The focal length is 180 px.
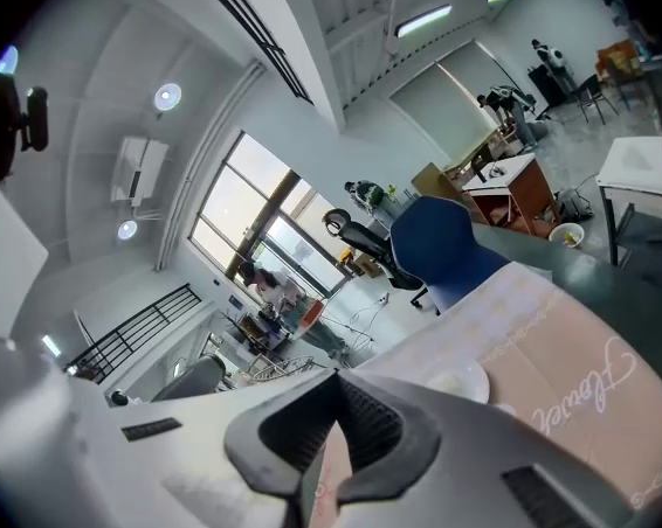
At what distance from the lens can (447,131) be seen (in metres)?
2.646

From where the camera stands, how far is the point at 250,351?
164.08 inches

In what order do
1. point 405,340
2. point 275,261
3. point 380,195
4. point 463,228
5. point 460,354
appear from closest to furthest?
point 460,354, point 405,340, point 463,228, point 380,195, point 275,261

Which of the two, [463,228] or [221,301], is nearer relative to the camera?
[463,228]

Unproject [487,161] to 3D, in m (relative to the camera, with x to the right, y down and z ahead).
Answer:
(2.522, -1.761, 2.123)

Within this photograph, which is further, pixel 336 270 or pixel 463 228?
pixel 336 270

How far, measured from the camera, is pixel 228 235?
169.13 inches

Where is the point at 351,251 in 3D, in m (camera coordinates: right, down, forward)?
(0.399, -0.242, 3.451)

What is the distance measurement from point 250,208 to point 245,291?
85.74 inches

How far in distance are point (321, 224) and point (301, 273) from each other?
4.136ft

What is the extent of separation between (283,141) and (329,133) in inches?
36.28

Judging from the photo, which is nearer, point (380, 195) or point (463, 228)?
point (463, 228)

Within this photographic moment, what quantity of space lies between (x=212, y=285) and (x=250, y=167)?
126.42 inches

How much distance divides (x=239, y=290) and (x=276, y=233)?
189.4cm

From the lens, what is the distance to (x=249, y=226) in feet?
13.468

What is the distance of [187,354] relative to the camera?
4325mm

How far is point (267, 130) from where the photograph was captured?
10.323 feet

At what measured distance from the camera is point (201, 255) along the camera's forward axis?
4.405 meters

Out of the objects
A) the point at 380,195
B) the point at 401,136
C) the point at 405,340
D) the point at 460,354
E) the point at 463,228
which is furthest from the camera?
the point at 401,136

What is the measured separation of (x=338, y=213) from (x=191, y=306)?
5.155 meters

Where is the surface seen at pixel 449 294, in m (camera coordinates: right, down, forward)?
(0.529, 0.131, 0.686)

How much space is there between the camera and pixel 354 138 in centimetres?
298.3

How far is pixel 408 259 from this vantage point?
0.869 meters
